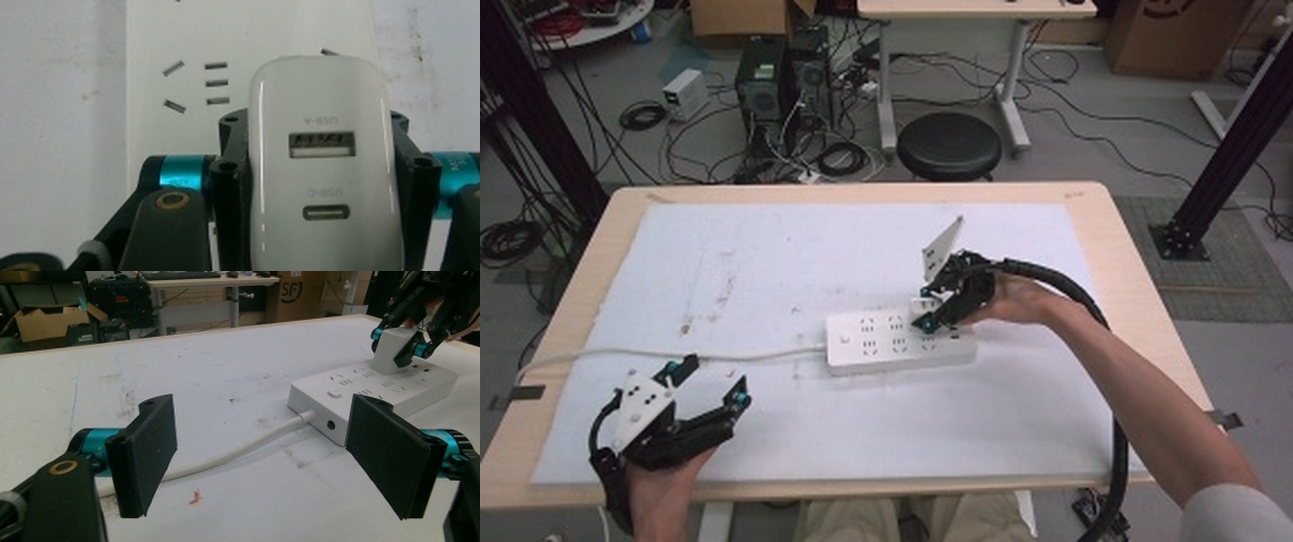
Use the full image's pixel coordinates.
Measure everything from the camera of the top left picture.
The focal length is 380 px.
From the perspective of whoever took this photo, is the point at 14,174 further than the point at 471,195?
Yes

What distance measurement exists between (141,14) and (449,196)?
116mm

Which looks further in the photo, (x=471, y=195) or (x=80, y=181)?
(x=80, y=181)

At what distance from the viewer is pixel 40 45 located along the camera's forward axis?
17.5 cm

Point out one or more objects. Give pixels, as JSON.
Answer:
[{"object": "white charger", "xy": [322, 176]}]

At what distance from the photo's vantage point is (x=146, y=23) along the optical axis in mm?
139

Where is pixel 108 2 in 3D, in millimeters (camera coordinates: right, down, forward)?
(-57, -59, 178)

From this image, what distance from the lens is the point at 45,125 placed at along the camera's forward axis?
16.4cm

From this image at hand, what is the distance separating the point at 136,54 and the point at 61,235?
0.075m

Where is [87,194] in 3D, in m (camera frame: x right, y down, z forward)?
(-0.059, 0.023, 0.153)

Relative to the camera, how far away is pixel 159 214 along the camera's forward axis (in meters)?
0.073

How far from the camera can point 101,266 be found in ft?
0.226

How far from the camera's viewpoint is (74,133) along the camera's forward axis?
0.162 meters

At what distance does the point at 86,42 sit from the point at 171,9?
5.4 cm

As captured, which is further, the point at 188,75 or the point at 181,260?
the point at 188,75

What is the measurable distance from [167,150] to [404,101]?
0.097 m

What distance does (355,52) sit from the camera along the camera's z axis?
12.7 centimetres

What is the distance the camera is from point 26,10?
18.1 centimetres
